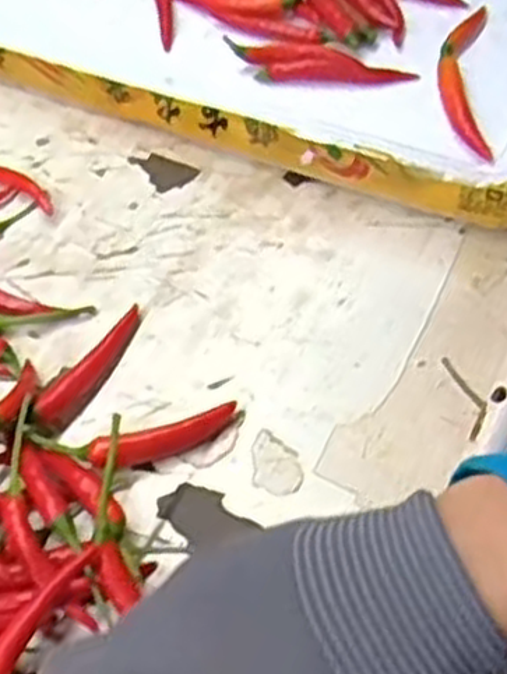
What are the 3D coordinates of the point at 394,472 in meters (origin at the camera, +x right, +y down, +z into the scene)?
(0.059, 0.056, 0.410)

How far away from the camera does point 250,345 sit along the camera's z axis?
455mm

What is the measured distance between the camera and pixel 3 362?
459 millimetres

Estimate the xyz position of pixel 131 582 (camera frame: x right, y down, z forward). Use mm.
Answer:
(-45, 93, 384)

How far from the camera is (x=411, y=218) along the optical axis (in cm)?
48.6

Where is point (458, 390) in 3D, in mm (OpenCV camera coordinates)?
(90, 23, 431)

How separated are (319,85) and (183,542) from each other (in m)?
0.25

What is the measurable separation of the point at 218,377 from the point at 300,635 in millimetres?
206

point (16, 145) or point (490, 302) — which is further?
point (16, 145)

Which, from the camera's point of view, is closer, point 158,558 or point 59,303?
point 158,558

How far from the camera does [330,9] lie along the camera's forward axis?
1.731 ft

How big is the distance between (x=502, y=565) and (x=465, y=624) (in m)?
0.02

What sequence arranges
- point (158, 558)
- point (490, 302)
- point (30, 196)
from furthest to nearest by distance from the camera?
point (30, 196) > point (490, 302) > point (158, 558)

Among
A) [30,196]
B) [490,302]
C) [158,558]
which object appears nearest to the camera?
[158,558]

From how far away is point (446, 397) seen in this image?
0.43 m

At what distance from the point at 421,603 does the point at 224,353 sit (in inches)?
8.66

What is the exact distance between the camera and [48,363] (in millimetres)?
464

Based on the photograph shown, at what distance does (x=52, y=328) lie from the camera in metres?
0.47

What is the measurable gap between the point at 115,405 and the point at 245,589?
0.640ft

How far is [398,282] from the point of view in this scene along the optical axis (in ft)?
1.53

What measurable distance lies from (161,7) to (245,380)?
23.7 centimetres

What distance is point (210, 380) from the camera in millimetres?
446
